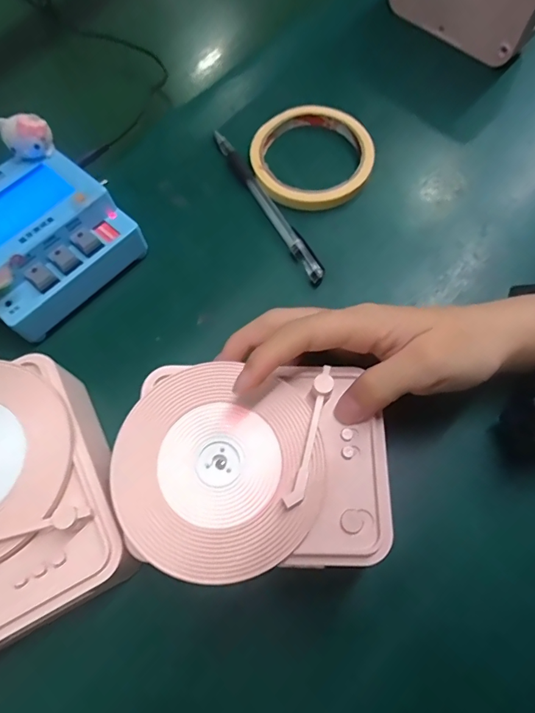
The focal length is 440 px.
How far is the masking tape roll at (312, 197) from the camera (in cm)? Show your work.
Edges: (249, 157), (375, 157)
Real span across the line of sight ≈ 9.5 cm
Apparent span = 375 - 249 = 126 px
Distance = focal length · real span / apparent span = 440 · 9.5 / 126 = 33.2 cm
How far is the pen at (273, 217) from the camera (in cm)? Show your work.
Edges: (214, 131), (320, 283)
Real span across the line of sight ≈ 13.6 cm
Apparent span = √((320 - 214)² + (283 - 131)²) = 185 px
Distance = focal length · real span / apparent span = 440 · 13.6 / 185 = 32.3 cm
